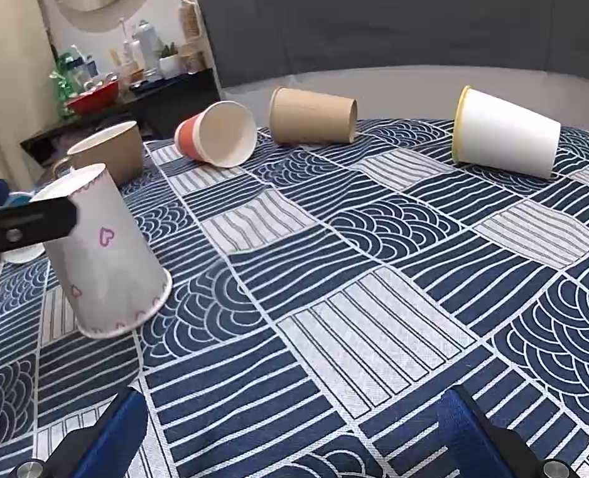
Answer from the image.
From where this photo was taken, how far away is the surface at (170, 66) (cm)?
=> Looks like 107cm.
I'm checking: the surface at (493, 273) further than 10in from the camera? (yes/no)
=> no
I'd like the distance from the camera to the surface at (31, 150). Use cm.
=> Its depth is about 112cm.
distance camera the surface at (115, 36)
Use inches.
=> Depth: 43in.
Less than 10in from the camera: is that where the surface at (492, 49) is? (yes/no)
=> no
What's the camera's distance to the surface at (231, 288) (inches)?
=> About 9in from the camera.
